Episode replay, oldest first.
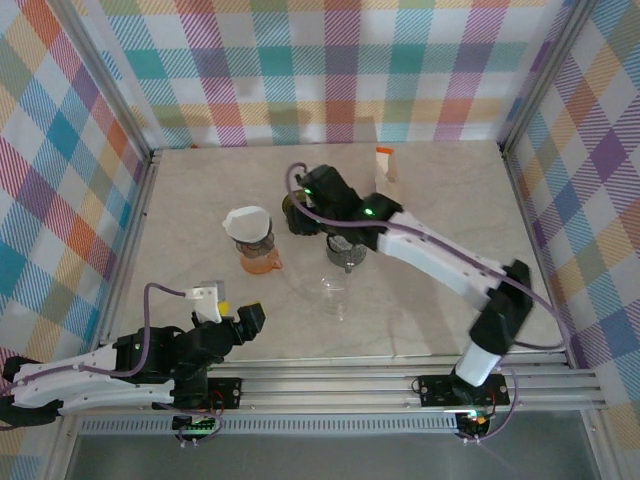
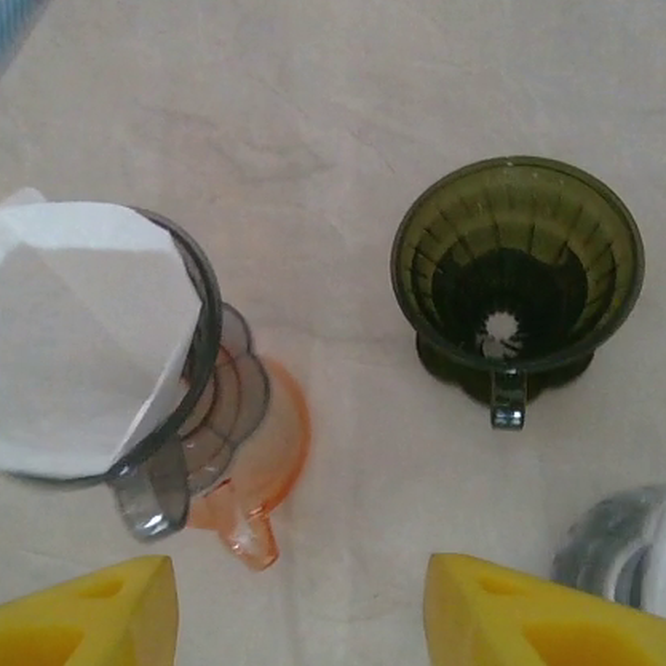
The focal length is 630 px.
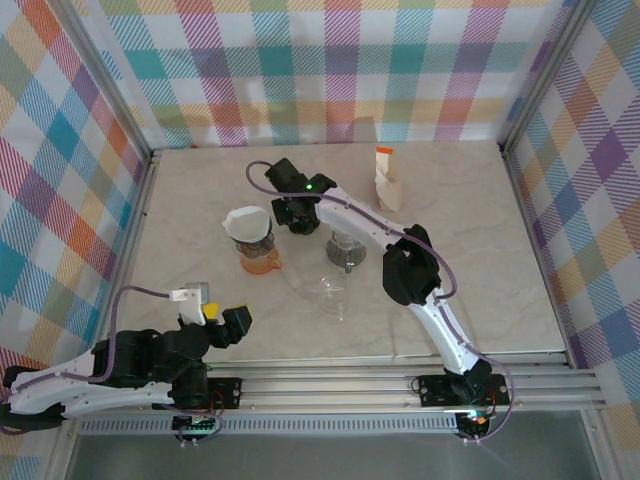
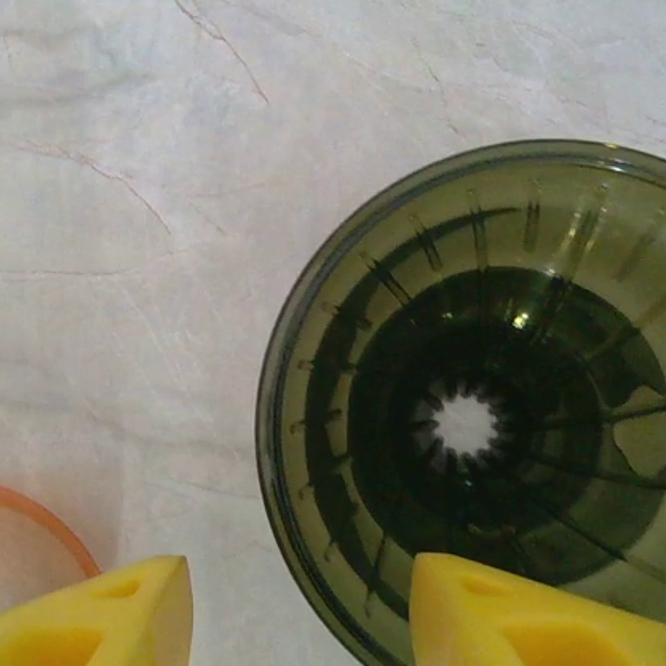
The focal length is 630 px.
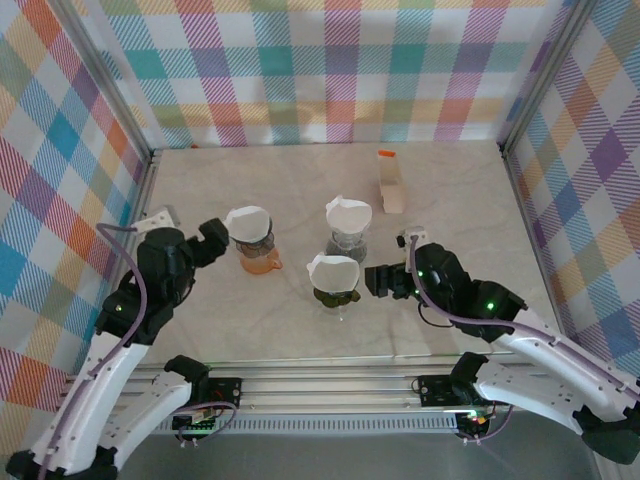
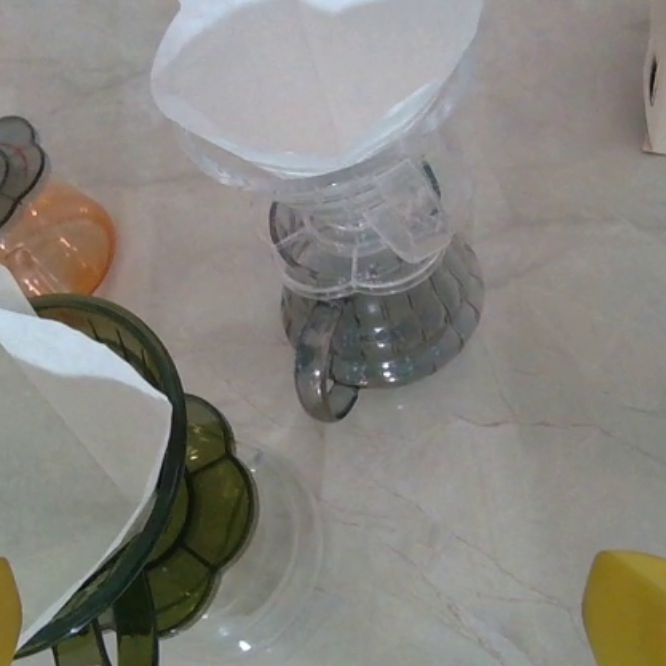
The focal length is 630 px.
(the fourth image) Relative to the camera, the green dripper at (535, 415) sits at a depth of 17.0 cm.
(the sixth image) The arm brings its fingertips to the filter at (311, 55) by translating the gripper 0.6 cm to the right, 6.9 cm up and 16.8 cm forward.
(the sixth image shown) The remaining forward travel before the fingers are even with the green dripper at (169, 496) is 5.8 cm.
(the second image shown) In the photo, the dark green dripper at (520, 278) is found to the right of the gripper.
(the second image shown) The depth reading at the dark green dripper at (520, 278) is 32.9 cm.
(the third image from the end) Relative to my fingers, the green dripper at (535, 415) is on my right.
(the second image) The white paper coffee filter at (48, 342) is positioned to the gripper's left.
